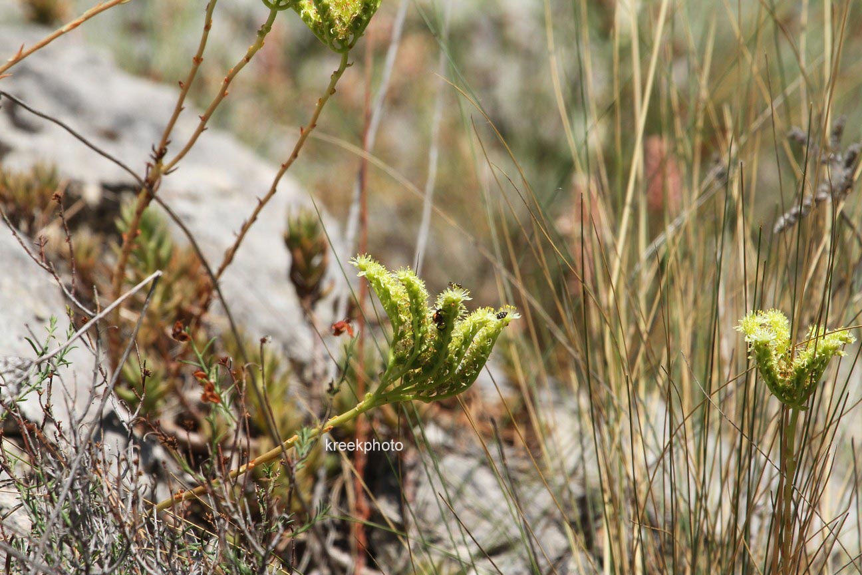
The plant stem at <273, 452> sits 28 cm from the camera.
